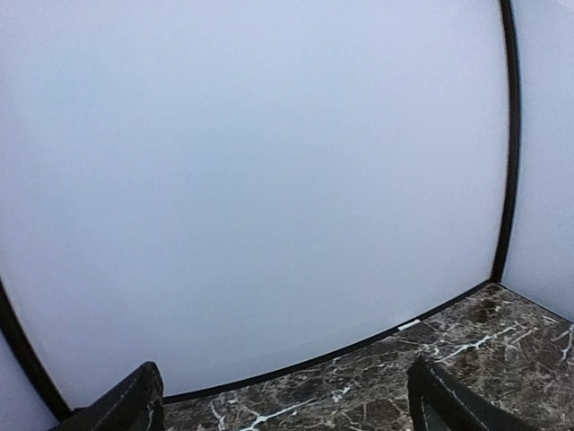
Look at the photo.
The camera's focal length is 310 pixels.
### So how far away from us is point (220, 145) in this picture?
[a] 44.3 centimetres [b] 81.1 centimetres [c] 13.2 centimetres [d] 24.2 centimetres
a

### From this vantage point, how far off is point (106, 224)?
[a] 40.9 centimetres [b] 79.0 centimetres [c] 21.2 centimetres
a

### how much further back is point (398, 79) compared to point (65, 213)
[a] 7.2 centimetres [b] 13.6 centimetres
b

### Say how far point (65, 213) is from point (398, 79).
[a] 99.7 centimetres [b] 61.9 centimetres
b

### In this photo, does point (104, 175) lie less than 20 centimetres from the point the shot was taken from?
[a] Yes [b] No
b

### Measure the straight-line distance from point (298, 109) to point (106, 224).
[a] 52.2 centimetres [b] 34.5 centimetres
b

